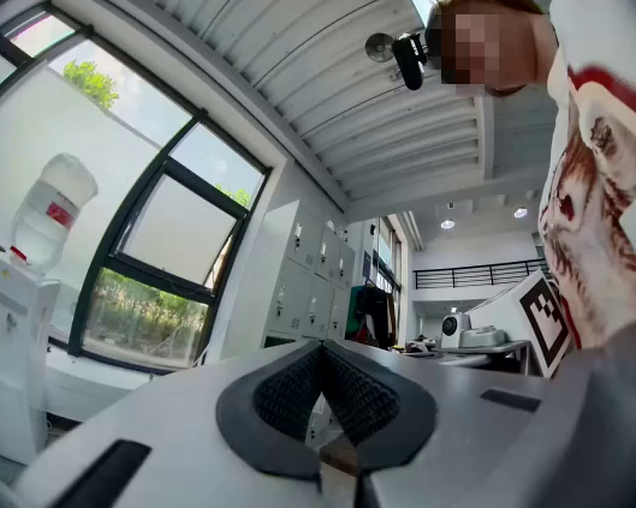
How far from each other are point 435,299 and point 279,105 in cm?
726.7

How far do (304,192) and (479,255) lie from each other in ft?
22.354

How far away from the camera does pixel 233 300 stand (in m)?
1.227

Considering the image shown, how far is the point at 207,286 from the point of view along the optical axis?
56.92 inches

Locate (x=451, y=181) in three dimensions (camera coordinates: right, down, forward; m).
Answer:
(1.569, -0.846, 1.752)

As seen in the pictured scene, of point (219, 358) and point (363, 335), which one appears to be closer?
point (219, 358)

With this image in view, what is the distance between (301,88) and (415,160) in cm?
146.6

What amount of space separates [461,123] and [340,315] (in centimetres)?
219.8

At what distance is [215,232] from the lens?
5.092 ft

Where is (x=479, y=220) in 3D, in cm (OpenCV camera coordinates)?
(601.8, -124.0, 536.0)

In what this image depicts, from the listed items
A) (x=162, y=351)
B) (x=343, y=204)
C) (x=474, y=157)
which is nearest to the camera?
(x=162, y=351)

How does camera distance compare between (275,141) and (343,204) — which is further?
(343,204)

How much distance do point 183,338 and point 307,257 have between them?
3.993 feet

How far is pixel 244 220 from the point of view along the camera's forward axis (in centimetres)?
164.0

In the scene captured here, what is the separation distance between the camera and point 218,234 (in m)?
1.570

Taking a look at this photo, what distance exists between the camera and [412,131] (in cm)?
151.2

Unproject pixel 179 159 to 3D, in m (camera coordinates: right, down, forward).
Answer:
(-1.204, -0.822, 1.237)

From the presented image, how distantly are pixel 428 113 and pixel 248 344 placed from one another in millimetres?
2387

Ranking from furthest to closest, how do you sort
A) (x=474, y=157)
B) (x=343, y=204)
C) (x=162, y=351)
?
(x=343, y=204) → (x=474, y=157) → (x=162, y=351)

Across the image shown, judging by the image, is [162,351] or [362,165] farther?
[362,165]

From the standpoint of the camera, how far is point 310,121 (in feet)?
5.436

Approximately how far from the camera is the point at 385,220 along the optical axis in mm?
5468

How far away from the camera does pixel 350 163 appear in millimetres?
2100
